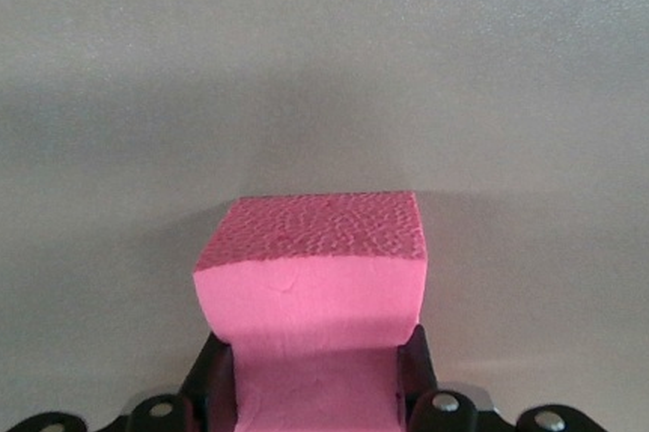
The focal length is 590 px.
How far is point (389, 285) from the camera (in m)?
0.136
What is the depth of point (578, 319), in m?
0.201
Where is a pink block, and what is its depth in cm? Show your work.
Location: (310, 282)
Edges: (220, 338), (408, 334)
Span in the image = sqrt((408 - 220)^2 + (338 - 334)^2) = 188 px
True span ≈ 4.6 cm
Distance from the camera = focal length * true span / span in the image = 590 * 4.6 / 188 = 14.4 cm
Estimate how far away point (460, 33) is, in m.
0.184
